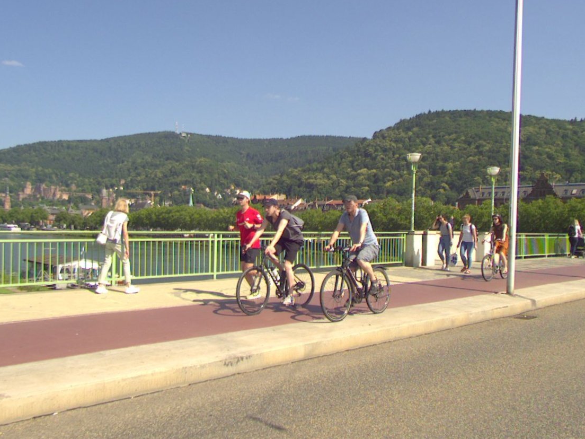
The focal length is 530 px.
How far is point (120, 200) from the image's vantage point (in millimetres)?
9282

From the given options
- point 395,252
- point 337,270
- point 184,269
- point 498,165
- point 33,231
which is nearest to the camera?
point 337,270

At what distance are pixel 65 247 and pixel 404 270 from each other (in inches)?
373

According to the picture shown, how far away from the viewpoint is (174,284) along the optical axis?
10487 millimetres

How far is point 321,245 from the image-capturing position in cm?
1413

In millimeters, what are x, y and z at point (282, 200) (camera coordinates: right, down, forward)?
(-174, -286, 8098)

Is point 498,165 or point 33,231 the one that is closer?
point 33,231

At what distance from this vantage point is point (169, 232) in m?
10.9

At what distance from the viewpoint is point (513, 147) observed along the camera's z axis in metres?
11.3

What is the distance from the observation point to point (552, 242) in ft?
81.2

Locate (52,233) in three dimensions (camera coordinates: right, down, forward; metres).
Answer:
(-4.23, 0.24, 8.96)

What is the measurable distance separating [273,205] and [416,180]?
10037 mm

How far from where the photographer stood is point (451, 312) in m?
8.62

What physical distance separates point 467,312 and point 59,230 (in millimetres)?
7169

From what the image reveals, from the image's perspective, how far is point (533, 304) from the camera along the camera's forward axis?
10.6m

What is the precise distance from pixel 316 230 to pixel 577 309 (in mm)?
6064

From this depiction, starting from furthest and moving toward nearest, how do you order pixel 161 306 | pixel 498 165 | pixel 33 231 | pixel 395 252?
pixel 498 165 > pixel 395 252 > pixel 33 231 > pixel 161 306

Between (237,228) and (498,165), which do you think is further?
(498,165)

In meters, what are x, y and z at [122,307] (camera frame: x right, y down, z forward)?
(-2.61, 1.29, 7.84)

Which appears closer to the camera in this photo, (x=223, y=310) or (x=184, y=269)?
(x=223, y=310)

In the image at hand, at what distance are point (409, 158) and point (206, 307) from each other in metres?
11.0

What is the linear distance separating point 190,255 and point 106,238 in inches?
96.0

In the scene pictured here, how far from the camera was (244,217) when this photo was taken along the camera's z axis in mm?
9198
